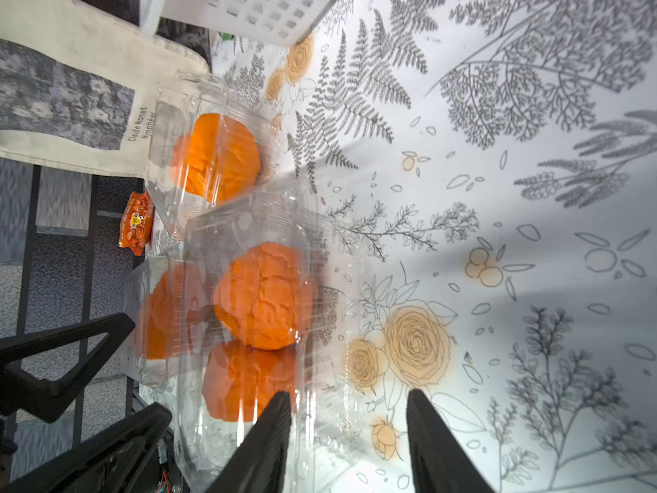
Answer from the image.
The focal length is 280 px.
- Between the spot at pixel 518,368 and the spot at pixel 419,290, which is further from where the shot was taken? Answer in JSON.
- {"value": "spot at pixel 419,290"}
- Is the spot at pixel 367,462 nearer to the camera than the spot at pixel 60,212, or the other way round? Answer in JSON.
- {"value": "spot at pixel 367,462"}
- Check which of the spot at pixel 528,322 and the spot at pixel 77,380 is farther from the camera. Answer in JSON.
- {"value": "spot at pixel 77,380"}
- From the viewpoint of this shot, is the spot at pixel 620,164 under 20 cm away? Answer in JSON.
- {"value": true}
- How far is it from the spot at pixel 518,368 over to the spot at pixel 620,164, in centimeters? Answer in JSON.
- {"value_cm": 8.1}
